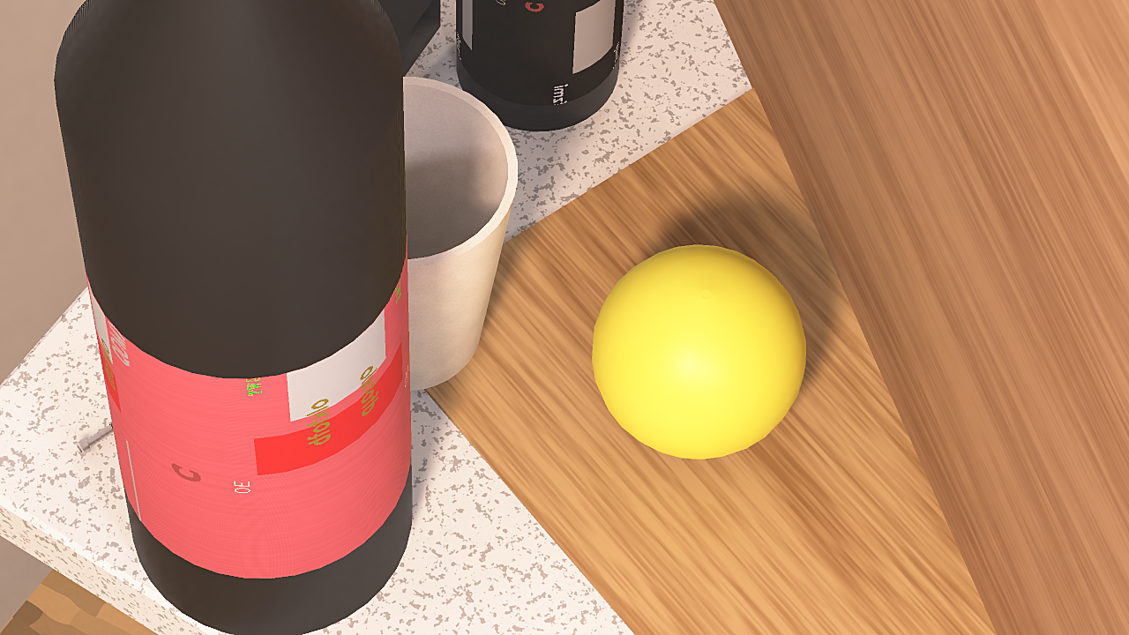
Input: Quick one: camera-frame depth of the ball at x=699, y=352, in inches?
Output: 39.0
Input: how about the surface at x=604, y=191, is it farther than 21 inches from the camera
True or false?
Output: true
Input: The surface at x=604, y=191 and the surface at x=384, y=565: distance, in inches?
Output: 6.4
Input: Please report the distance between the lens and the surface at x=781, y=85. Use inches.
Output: 42.7
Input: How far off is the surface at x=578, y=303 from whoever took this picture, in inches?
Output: 42.2
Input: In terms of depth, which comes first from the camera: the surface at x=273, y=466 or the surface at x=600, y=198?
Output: surface at x=273, y=466
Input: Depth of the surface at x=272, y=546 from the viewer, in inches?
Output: 37.6
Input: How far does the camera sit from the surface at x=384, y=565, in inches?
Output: 39.6
